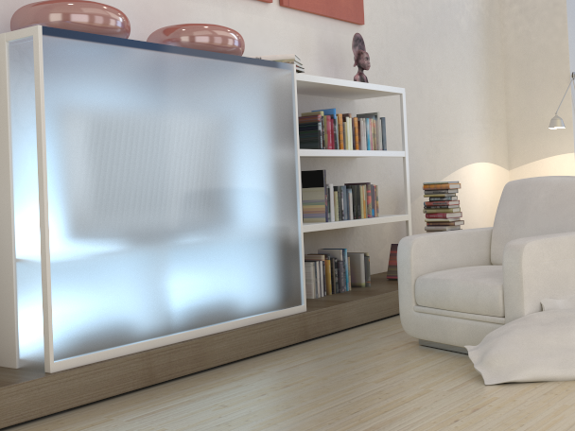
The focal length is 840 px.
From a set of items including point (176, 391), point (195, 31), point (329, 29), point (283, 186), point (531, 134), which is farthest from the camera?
point (531, 134)

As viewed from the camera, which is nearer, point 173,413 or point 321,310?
point 173,413

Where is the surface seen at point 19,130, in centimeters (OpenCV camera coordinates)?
(-110, -35, 353)

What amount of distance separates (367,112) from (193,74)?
8.71 feet

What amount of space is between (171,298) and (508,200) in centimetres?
195

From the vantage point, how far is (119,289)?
3.73m

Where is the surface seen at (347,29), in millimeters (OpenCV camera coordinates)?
(457, -1418, 6315)

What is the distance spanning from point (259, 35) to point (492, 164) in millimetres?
3601

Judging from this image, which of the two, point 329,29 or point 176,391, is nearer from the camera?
point 176,391

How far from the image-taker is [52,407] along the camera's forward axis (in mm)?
3429

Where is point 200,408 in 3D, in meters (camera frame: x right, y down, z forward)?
(-0.34, 0.76, 3.41)

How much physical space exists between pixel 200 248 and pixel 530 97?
5.32 meters

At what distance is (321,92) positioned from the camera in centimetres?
576

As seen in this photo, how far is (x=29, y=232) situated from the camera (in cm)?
352

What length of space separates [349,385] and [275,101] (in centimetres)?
167

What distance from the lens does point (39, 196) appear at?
3455 mm

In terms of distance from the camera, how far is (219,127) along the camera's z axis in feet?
13.9

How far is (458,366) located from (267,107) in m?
1.69

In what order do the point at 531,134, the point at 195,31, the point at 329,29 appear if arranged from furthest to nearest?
the point at 531,134
the point at 329,29
the point at 195,31

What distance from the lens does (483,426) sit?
9.55ft

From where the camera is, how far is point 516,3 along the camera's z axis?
8.40m

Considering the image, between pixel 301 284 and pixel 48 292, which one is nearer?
pixel 48 292

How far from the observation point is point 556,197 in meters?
4.34
